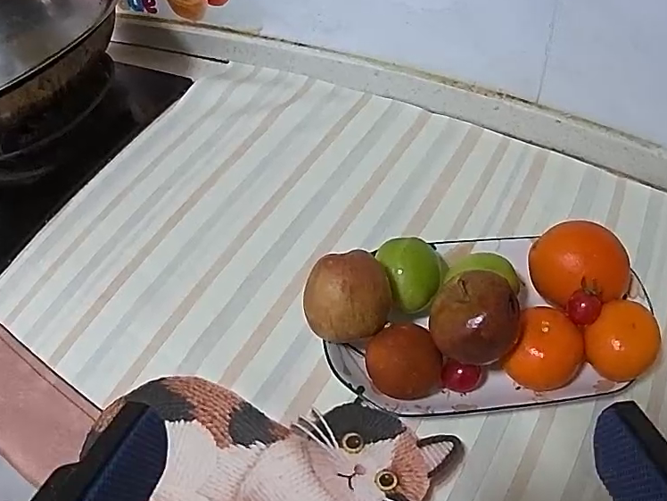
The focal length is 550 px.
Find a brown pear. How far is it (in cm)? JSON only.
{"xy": [345, 295], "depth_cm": 38.1}
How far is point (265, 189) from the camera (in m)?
0.571
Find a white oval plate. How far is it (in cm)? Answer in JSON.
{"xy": [505, 396], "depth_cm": 40.1}
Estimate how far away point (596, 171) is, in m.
0.579
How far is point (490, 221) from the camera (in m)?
0.536
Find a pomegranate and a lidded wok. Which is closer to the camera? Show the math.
Pomegranate: pixel (474, 317), depth ~ 36.1 cm
Lidded wok: pixel (18, 58), depth ~ 48.2 cm
Compare the depths: 36.1 < 48.2
Closer to the camera: pomegranate
